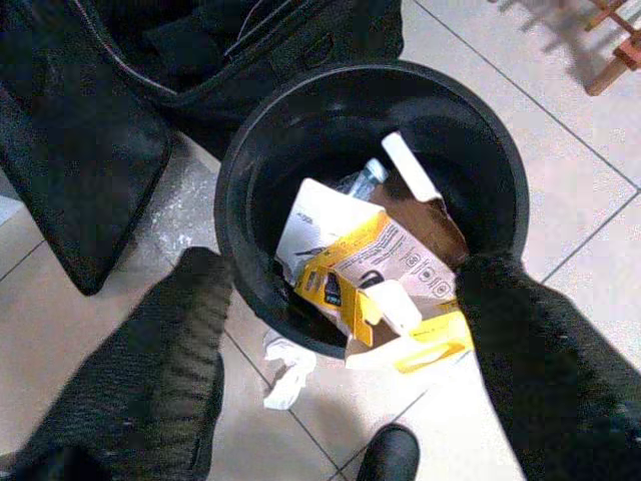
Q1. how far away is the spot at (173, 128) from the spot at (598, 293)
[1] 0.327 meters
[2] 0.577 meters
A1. 2

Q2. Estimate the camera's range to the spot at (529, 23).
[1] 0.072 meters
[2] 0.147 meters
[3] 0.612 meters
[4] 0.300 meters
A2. 3

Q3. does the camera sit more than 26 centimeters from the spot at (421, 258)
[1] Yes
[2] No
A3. 1

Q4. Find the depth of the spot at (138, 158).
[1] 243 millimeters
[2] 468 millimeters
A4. 2

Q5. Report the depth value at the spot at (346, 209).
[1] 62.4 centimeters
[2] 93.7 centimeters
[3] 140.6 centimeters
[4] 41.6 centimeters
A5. 4

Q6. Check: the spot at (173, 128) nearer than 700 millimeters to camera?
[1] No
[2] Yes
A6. 2

